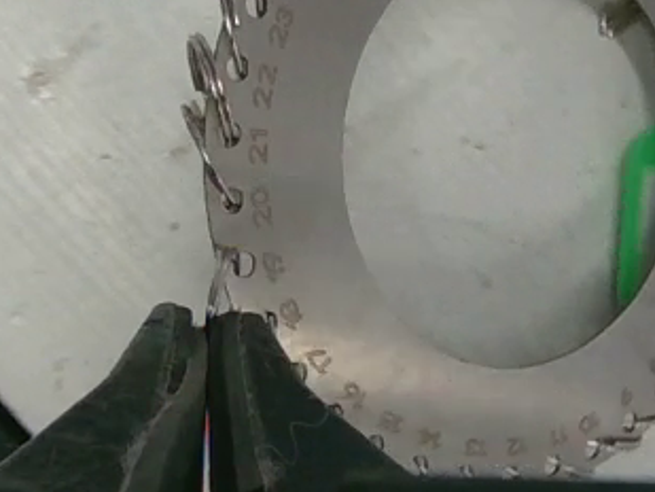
Q1. What is the depth value of pixel <497, 429>, in inches?
A1. 8.4 inches

Q2. Pick the farther one: pixel <369, 463> or pixel <414, 217>.
A2. pixel <414, 217>

Q3. Checking: how far is pixel <452, 278> from my camera right now, in inches?
A3. 8.9 inches

Q4. Estimate depth: pixel <412, 300>. Report lengths in inches.
A4. 8.9 inches

Q5. Tell me if pixel <83, 247> is beyond 20 inches from the camera.
A5. no

Q6. Camera distance of pixel <547, 323>, in inches?
A6. 9.1 inches

